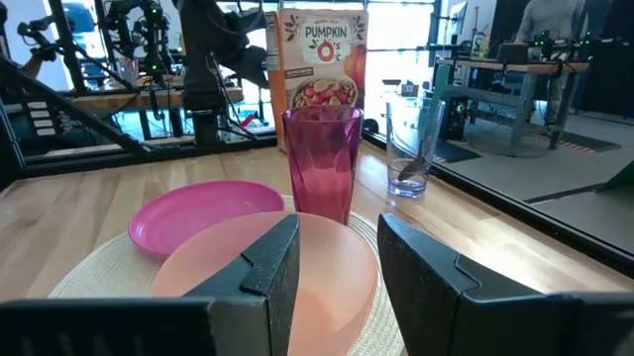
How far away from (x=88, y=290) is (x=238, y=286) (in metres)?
0.35

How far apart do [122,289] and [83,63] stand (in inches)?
81.03

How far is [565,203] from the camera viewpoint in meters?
2.18

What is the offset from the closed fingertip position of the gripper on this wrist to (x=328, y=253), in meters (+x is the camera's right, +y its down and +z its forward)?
(0.002, 0.054, 0.199)

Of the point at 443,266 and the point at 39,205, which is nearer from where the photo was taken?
the point at 443,266

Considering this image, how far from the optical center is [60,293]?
1.054 ft

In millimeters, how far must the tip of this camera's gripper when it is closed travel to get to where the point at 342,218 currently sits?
273

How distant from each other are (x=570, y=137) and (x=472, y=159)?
141.7 centimetres

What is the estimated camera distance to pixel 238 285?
6.1 centimetres

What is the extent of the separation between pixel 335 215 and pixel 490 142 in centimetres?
356.8

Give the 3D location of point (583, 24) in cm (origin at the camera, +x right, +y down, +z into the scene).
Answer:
(253.8, -145.6, 299.2)

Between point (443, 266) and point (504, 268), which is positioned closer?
point (443, 266)

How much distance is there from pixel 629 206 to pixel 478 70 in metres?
2.01

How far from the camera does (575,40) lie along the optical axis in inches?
111.91

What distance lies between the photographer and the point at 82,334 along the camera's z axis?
0.03 meters

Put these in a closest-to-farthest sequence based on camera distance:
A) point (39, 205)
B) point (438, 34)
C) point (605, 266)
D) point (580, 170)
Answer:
1. point (605, 266)
2. point (39, 205)
3. point (580, 170)
4. point (438, 34)

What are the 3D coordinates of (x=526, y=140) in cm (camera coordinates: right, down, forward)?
(225.6, -40.0, 338.9)

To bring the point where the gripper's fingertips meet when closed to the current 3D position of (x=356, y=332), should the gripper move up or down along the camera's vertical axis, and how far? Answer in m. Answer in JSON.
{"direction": "down", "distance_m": 0.082}

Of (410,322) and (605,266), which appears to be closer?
(410,322)

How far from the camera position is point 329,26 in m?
0.64

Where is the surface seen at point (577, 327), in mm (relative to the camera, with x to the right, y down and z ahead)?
(29, 17, 36)

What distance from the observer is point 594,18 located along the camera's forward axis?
351.6cm

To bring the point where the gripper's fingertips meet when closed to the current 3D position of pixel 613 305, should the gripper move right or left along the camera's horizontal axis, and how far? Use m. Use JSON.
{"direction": "right", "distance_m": 0.022}

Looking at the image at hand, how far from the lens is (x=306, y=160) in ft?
1.13

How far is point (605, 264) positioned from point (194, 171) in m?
0.63

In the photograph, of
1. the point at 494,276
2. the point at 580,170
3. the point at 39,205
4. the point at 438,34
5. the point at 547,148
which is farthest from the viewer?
the point at 438,34

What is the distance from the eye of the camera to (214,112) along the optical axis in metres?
0.70
